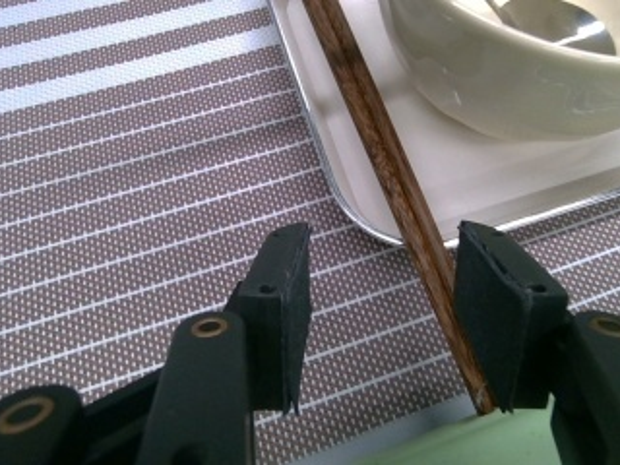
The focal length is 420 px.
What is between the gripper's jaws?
a brown wooden stick
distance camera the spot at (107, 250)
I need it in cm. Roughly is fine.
15
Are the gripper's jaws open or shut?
The gripper's jaws are open.
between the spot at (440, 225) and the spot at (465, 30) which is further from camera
spot at (440, 225)
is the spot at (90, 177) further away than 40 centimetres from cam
No
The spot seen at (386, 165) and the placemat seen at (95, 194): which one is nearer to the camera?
spot seen at (386, 165)
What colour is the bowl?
The bowl is cream or beige.
